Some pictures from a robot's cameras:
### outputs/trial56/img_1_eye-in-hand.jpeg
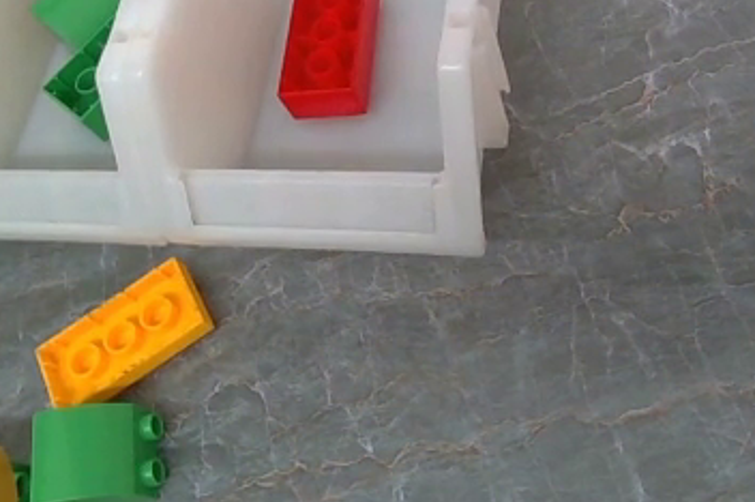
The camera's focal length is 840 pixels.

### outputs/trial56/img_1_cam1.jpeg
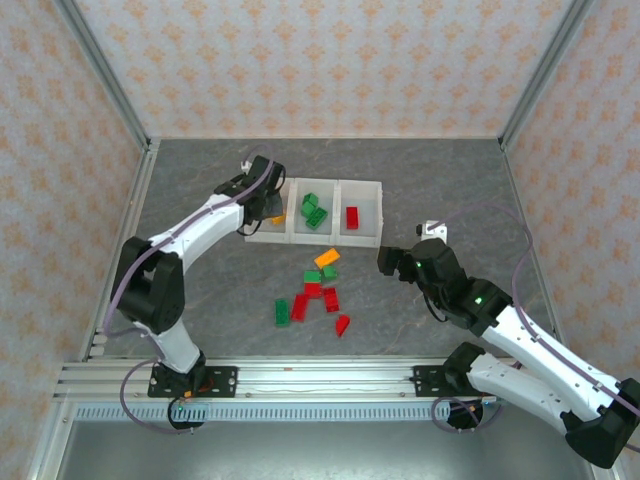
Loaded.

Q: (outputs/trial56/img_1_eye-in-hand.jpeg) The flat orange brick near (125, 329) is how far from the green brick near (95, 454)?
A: Roughly 5.0 cm.
